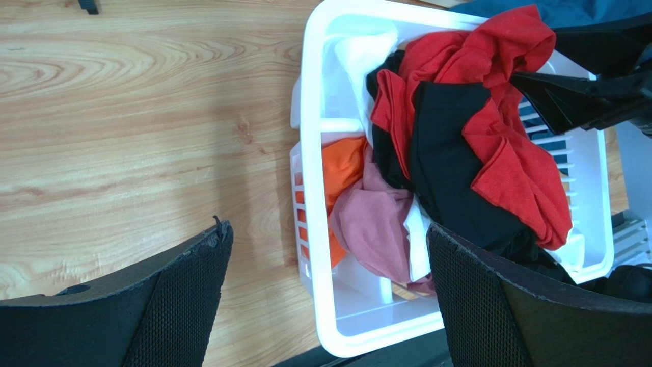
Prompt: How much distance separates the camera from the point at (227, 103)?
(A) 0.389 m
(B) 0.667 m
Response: (A) 0.389 m

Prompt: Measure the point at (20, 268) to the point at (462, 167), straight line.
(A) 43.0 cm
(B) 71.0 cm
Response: (A) 43.0 cm

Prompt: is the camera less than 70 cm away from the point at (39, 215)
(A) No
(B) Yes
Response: (B) Yes

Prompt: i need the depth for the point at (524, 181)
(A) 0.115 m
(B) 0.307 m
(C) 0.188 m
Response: (B) 0.307 m

